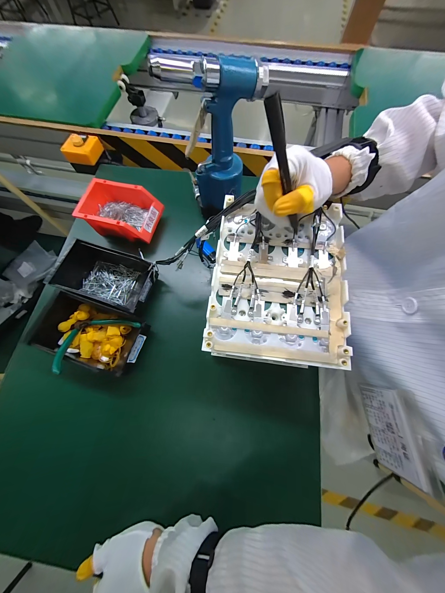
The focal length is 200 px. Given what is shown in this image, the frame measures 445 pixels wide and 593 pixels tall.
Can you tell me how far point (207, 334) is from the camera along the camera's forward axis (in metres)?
0.241

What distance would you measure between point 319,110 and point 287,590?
1234 mm

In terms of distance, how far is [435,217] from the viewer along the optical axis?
203mm

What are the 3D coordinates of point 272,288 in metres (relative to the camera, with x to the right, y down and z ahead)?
(0.068, -0.010, 0.269)

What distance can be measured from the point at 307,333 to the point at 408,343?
0.381ft

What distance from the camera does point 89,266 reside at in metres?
0.455

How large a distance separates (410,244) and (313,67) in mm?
886

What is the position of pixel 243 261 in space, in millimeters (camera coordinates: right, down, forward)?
(30, -51, 286)

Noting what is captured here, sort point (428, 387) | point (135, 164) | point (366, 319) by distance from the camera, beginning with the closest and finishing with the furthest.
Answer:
point (428, 387) → point (366, 319) → point (135, 164)

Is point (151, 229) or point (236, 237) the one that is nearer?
point (236, 237)

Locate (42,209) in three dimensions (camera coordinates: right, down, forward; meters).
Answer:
(-0.954, -0.462, 1.056)

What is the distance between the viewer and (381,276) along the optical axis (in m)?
0.288

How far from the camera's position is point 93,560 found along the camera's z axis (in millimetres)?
279

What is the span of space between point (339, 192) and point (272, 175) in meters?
0.161

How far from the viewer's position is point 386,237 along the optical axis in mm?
269

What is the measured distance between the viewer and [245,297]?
0.877 feet

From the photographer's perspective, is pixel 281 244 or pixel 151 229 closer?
pixel 281 244

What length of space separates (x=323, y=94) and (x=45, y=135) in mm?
984

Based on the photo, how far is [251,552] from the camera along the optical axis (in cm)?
21.1

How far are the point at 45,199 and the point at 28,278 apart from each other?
17.12 inches

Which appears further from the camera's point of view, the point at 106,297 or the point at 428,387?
the point at 106,297

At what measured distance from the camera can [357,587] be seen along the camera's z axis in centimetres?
16.7

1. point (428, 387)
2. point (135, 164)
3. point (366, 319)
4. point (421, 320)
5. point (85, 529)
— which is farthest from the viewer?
point (135, 164)
